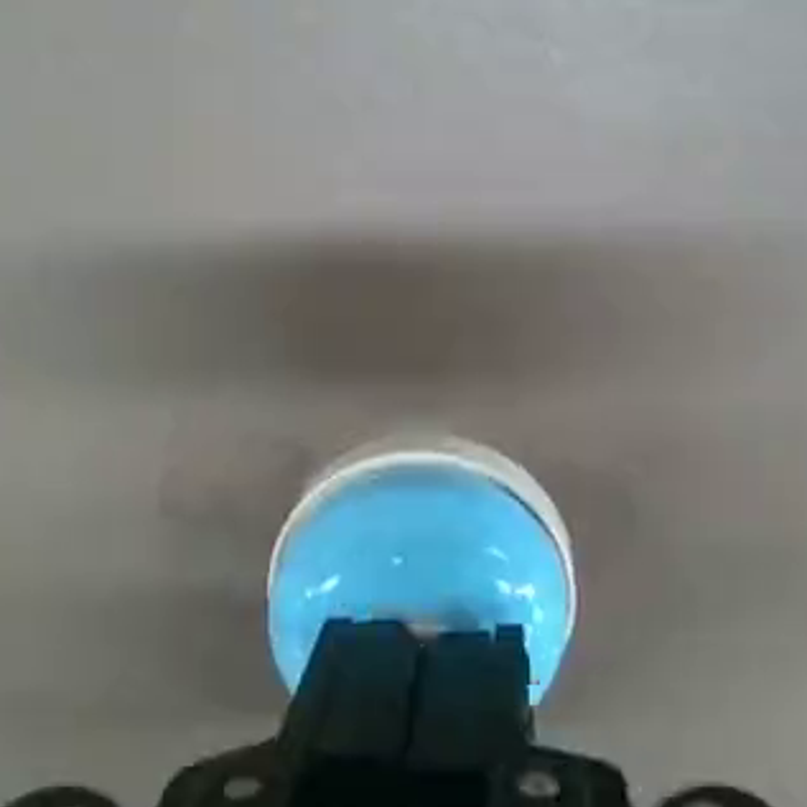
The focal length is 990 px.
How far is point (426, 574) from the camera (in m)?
0.177
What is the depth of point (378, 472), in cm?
19.2
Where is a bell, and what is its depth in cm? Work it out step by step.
Location: (421, 568)
Opposite edges: (270, 560), (573, 573)
Span in the image = sqrt((573 - 270)**2 + (573 - 560)**2) = 303 px
True span ~ 5.9 cm
Depth = focal length * true span / span in the image = 990 * 5.9 / 303 = 19.3 cm
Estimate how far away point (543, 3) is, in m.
0.186
